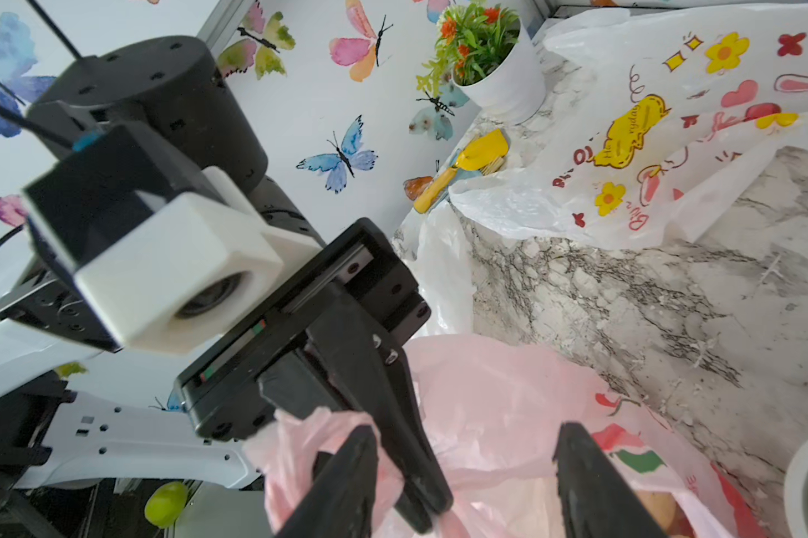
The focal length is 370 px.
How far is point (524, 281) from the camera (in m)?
0.490
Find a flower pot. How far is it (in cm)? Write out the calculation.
Pixel: (511, 93)
Opposite edges: (483, 110), (538, 61)
Apparent span = sqrt((538 - 483)^2 + (110 - 61)^2) = 74 px
True span ≈ 10.7 cm
Depth = focal length * true span / apparent span = 370 * 10.7 / 74 = 53.5 cm
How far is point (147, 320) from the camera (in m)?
0.079
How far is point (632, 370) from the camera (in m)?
0.366
